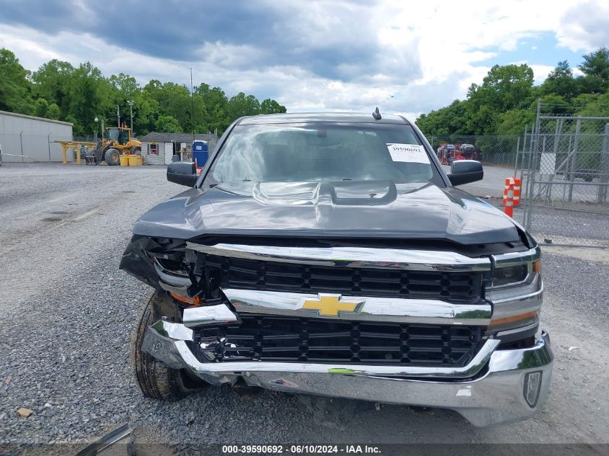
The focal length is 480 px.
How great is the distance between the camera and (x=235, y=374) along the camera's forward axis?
2.08m

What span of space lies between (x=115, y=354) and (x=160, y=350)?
4.68 feet

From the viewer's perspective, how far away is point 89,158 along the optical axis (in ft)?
126

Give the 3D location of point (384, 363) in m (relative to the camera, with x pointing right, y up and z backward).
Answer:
(0.34, -0.58, -2.05)

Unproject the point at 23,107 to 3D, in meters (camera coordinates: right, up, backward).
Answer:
(-32.37, 13.88, -55.49)

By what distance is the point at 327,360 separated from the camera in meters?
2.07

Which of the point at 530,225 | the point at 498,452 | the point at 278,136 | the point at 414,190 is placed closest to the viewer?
the point at 498,452

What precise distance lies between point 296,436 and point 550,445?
133cm

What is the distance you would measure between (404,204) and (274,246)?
765 millimetres

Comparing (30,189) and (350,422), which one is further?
(30,189)

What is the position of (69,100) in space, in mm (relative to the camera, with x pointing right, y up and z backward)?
(-37121, 20184, -76151)

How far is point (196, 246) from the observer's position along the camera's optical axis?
217 cm

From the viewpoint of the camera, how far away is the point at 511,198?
915cm

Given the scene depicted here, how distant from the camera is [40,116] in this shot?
231 ft

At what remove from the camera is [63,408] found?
271 cm

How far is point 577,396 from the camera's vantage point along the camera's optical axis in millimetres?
3065

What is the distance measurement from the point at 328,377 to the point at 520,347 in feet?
2.90

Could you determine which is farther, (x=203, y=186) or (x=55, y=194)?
(x=55, y=194)

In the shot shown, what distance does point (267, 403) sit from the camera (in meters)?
2.86

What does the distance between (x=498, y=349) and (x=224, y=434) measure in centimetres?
145

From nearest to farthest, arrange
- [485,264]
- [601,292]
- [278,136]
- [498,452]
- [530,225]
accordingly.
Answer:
[485,264], [498,452], [278,136], [601,292], [530,225]

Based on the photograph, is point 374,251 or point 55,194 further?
point 55,194

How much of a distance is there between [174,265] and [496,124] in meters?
69.1
